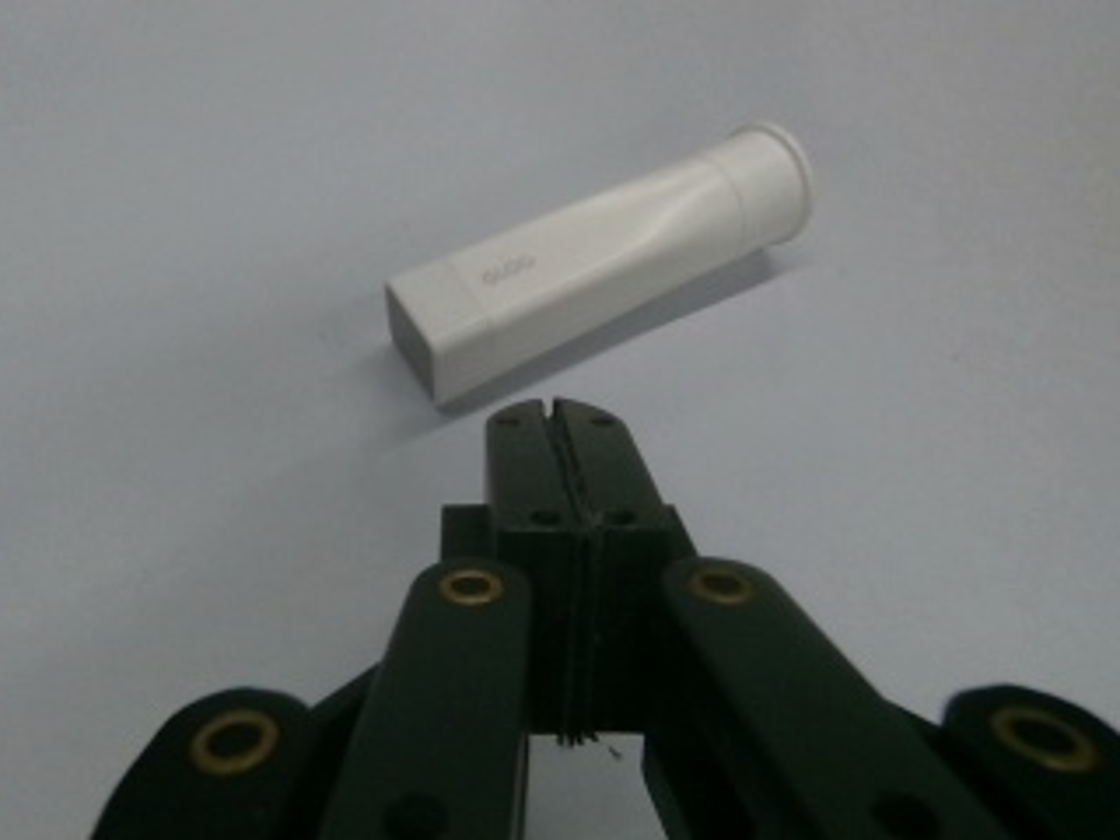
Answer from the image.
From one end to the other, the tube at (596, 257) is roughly 92 mm.
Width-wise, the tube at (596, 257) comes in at 23 mm.
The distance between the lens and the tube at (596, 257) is 144 mm.
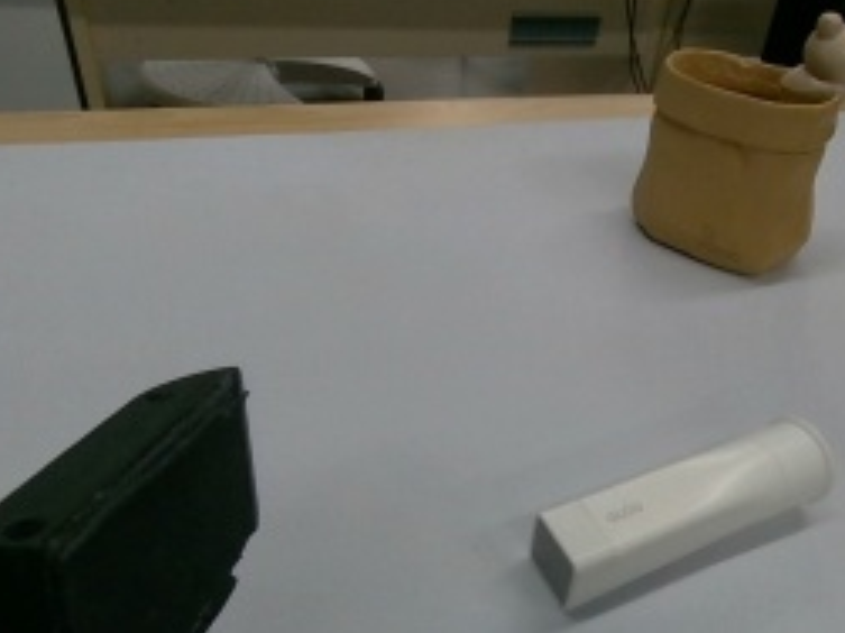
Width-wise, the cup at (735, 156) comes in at 73 mm.
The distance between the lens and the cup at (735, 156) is 302 mm.
